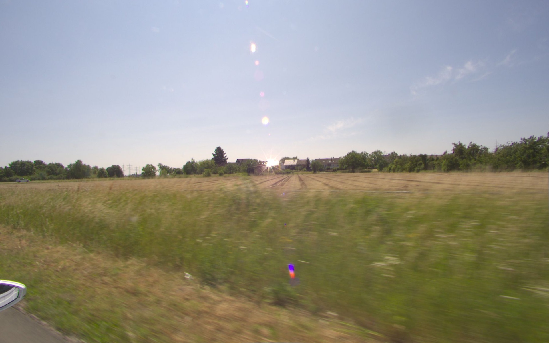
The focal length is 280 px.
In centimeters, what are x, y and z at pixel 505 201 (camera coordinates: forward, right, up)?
(474, 390, -41)

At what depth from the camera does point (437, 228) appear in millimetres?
4711

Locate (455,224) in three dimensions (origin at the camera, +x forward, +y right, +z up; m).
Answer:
(4.75, 3.04, -0.78)

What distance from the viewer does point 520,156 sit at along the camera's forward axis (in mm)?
46949

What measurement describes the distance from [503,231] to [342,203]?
9.73ft

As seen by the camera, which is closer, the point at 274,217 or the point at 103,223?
the point at 274,217

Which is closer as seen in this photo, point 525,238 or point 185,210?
point 525,238

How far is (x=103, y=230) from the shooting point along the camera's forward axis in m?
6.44

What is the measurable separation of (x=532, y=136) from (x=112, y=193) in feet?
199

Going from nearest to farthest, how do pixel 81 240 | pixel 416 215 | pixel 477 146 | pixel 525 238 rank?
1. pixel 525 238
2. pixel 416 215
3. pixel 81 240
4. pixel 477 146

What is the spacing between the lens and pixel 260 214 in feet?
21.0

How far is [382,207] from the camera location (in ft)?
19.5

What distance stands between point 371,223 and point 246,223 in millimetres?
2518

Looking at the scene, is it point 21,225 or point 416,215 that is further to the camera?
point 21,225

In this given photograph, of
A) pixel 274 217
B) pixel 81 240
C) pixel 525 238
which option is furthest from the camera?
pixel 81 240

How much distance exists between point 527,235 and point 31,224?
1219 centimetres

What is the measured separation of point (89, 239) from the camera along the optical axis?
632cm

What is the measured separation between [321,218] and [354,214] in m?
0.88

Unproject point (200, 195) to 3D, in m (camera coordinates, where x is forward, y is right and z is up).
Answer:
(8.62, -2.30, -0.56)

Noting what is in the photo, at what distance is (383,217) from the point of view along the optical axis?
4755 millimetres

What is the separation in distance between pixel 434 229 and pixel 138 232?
5.59 metres

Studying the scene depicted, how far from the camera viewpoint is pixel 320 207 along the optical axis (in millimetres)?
5792

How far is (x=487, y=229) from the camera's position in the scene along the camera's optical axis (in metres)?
4.47
